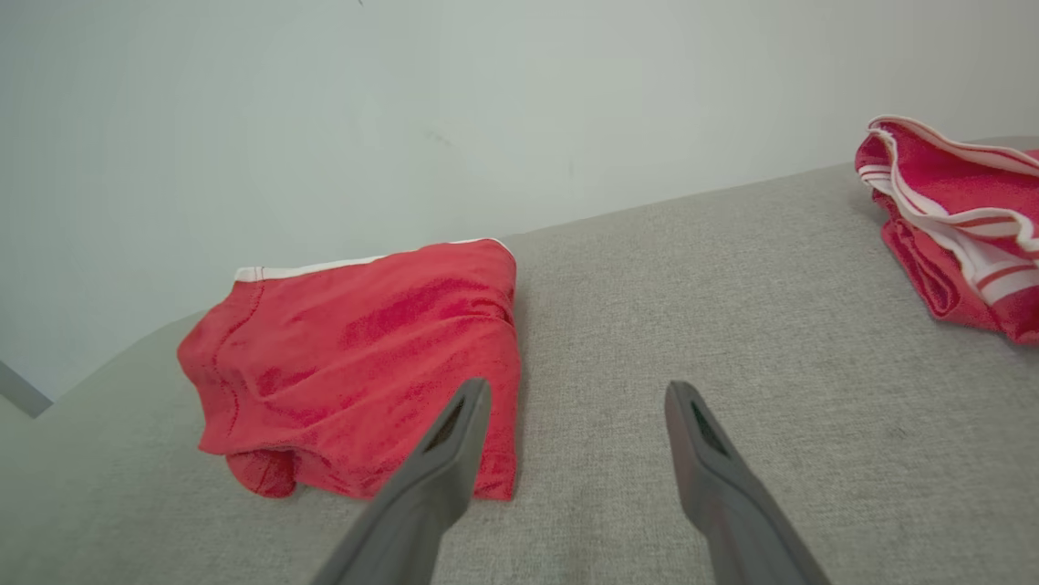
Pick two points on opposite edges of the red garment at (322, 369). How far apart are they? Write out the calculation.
Real size ≈ 17.0 cm
Endpoints: (183, 369), (519, 369)
Apparent size = 519 − 183 = 336 px
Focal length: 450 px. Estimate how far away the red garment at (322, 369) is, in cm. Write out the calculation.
Distance = focal length × real size / apparent size = 450 × 17.0 / 336 = 22.8 cm
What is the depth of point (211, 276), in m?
0.75
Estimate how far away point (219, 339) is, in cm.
22.3
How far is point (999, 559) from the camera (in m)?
0.13
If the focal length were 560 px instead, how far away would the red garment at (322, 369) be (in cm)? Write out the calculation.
Distance = focal length × real size / apparent size = 560 × 17.0 / 336 = 28.3 cm
